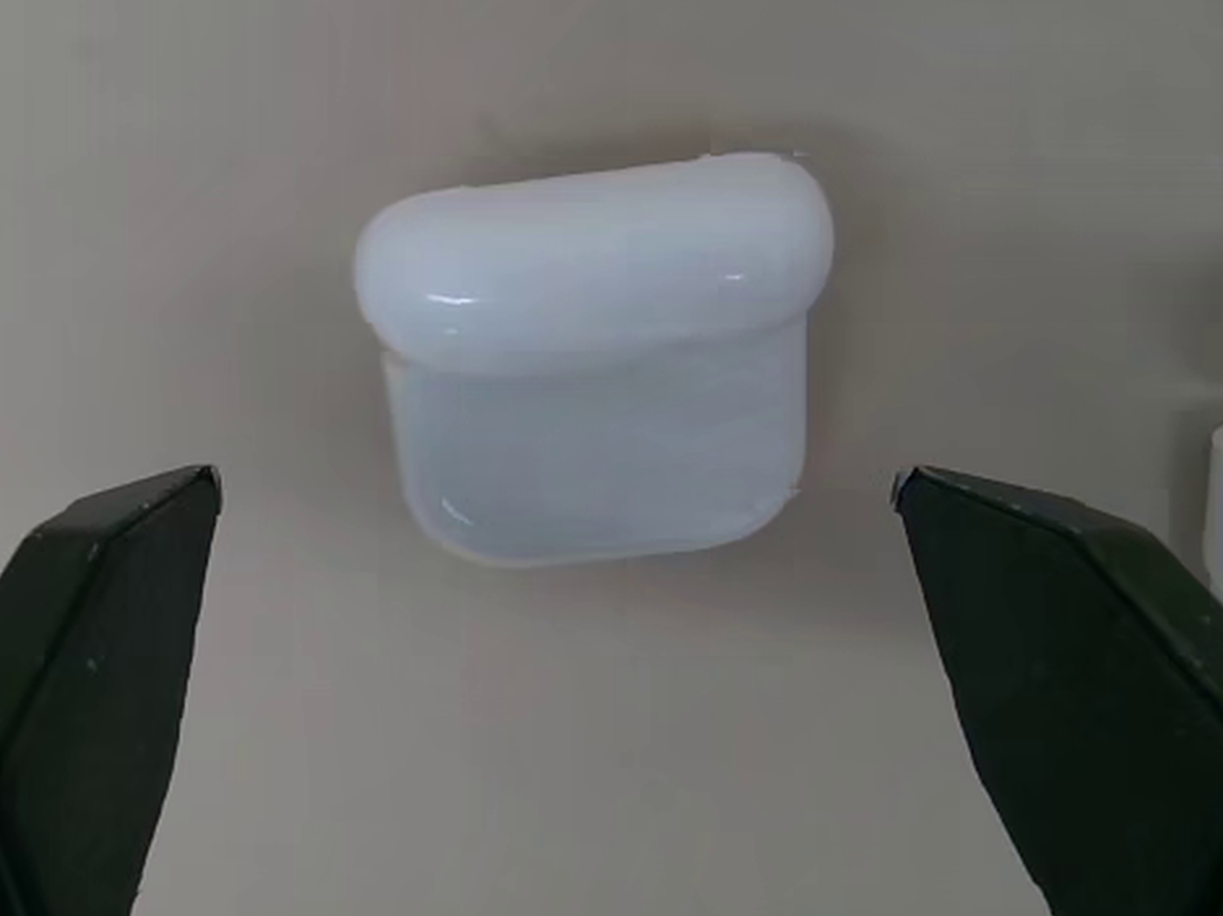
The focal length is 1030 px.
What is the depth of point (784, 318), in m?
0.10
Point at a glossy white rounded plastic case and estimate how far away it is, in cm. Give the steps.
Location: (597, 331)
Opposite edges: (388, 392), (804, 340)
Size in the image = √((804 - 388)² + (392 - 340)²) = 419 px
Actual size ≈ 4.6 cm
Distance from the camera = focal length · actual size / size in the image = 1030 · 4.6 / 419 = 11.3 cm
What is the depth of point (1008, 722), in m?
0.08
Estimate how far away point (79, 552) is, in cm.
7.4
